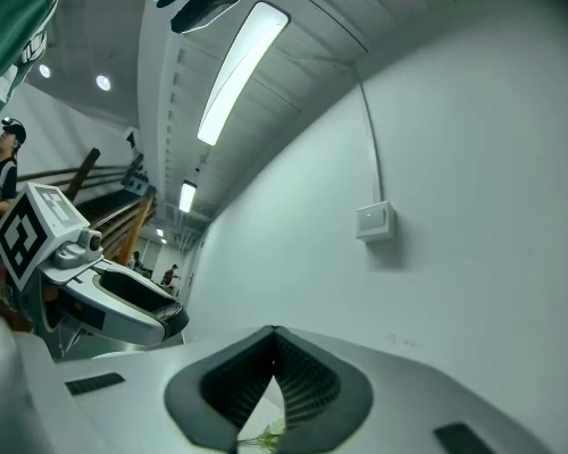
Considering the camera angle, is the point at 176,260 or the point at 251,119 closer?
the point at 251,119

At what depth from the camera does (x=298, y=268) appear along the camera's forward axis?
0.611 metres

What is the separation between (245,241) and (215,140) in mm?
916

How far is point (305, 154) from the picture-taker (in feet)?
3.012

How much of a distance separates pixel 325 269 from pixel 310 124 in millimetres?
947

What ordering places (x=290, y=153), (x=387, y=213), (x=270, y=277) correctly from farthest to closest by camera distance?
(x=290, y=153) > (x=270, y=277) > (x=387, y=213)

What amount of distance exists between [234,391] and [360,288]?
0.402 meters

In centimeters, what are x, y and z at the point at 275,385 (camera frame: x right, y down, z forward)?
(-2.2, 53.2, 43.4)

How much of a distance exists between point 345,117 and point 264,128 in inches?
41.85

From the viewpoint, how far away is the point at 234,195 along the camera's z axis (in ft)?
7.133

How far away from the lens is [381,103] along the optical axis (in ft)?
1.802

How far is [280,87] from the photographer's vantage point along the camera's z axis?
1.165 m

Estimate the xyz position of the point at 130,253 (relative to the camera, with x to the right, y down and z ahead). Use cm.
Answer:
(-236.0, 35.6, 202.8)

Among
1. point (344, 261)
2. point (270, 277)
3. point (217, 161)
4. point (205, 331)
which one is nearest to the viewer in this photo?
point (344, 261)

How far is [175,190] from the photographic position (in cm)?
290.4

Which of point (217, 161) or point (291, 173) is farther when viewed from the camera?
point (217, 161)

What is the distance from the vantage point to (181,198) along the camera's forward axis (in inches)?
96.45

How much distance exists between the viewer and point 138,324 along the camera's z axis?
0.098 meters

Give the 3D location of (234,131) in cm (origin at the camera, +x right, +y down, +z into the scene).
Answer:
(-49.2, -99.4, 161.1)

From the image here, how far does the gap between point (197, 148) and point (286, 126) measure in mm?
1188

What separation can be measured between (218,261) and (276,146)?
4.106 feet

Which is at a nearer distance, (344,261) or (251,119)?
(344,261)

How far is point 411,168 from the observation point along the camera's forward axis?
382mm
